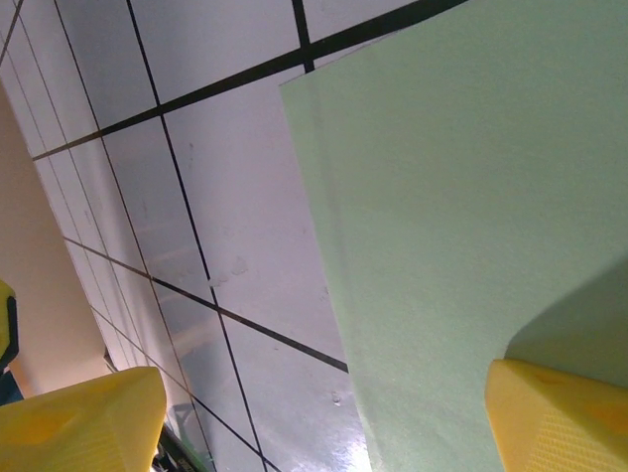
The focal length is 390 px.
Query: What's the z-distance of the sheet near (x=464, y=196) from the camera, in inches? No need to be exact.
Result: 3 inches.
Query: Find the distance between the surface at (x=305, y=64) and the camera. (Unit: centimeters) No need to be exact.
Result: 10 centimeters.
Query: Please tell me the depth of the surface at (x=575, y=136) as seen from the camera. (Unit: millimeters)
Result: 65 millimeters.
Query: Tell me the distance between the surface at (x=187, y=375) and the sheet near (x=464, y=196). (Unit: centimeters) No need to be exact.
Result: 27 centimeters.
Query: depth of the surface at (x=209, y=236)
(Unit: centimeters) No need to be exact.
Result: 18 centimeters.
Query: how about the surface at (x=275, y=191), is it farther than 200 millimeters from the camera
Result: No.
